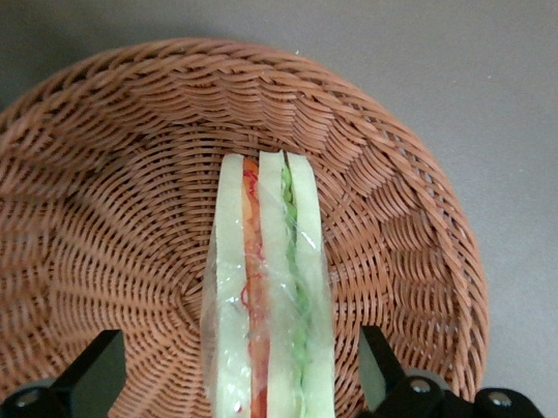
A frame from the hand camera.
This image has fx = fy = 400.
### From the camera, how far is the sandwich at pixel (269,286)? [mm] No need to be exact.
Close to 172mm.

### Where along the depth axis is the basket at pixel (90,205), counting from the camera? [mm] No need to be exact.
About 247mm.

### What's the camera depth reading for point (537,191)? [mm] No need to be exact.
Somewhere near 238mm.

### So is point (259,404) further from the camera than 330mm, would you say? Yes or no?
No.

